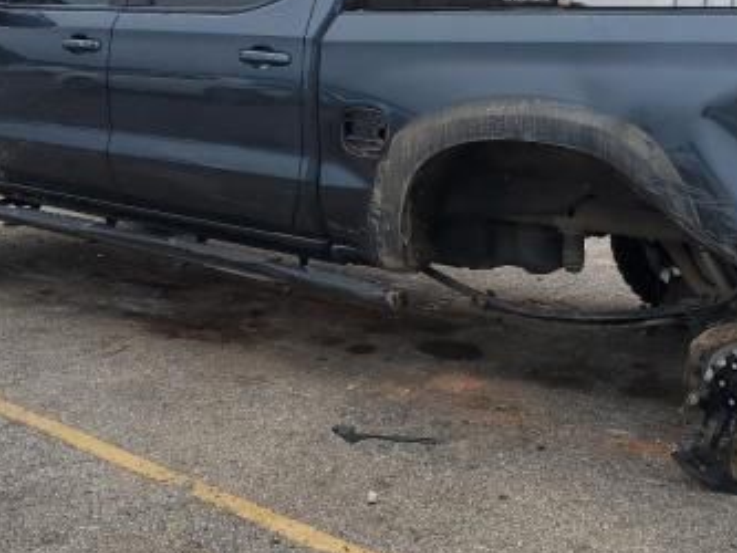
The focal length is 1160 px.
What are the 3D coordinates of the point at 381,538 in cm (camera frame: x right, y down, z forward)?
(4, 77, 352)

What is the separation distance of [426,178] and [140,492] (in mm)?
1445

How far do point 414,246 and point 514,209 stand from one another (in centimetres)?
40

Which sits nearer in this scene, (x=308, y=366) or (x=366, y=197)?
(x=366, y=197)

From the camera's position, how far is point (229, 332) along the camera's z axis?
5539 mm

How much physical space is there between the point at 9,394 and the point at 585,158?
2.45 m

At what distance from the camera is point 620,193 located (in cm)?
412

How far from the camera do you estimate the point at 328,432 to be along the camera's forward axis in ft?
14.2

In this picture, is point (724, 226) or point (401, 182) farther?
point (401, 182)

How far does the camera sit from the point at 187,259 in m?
4.94

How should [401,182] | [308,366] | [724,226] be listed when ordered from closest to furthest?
[724,226] → [401,182] → [308,366]

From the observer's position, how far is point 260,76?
448 cm

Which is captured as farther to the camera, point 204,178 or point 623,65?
point 204,178

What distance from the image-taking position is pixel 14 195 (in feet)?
18.8

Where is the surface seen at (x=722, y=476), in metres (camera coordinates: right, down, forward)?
(1.15, 0.65, 3.79)

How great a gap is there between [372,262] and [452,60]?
870 mm

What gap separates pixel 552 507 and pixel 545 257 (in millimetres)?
1061

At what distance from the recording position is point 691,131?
3469mm

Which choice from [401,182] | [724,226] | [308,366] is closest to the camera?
[724,226]

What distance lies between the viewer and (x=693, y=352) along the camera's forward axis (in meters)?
3.78

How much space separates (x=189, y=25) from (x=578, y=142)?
6.10ft

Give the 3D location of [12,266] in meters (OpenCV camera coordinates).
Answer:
(-2.04, -0.06, 6.75)

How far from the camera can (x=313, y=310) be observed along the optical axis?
5.89 meters
